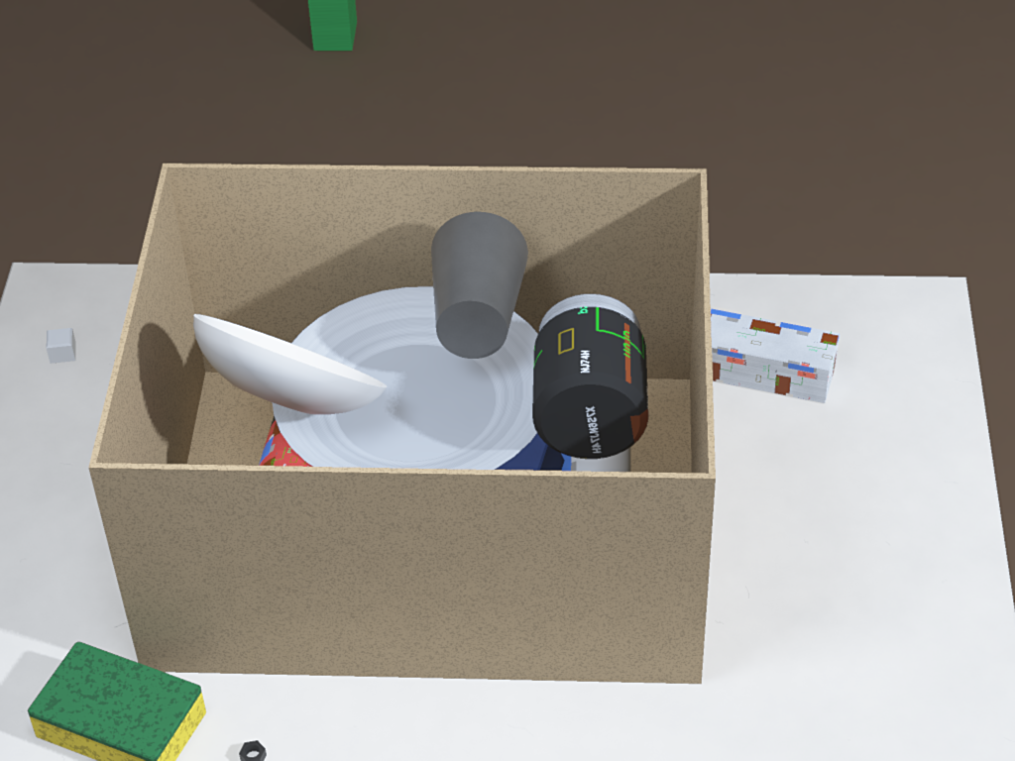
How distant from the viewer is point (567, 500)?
135.0 centimetres

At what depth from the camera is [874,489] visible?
63.29 inches

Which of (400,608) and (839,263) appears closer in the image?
(400,608)

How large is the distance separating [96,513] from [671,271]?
47.7 centimetres

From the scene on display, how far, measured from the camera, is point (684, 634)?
4.745 ft

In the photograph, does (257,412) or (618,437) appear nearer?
(618,437)

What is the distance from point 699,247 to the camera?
5.045 feet

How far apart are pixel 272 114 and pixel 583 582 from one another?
6.172 ft

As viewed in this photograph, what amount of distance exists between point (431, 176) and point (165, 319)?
0.731 feet

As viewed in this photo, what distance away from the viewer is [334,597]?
4.704 ft

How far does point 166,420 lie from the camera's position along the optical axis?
156.1 centimetres

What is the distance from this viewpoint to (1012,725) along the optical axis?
145.6 cm

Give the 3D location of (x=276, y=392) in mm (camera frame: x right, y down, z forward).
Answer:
(-156, 8, 1420)

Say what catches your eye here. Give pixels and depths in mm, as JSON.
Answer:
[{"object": "bowl", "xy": [281, 371], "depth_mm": 1403}, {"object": "cube", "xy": [60, 345], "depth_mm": 1711}]

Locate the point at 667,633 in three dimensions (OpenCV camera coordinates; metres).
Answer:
(0.110, 0.174, 1.446)

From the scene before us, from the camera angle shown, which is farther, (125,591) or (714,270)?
(714,270)

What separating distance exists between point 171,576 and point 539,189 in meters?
0.392

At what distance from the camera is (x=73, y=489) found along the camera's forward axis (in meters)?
1.629
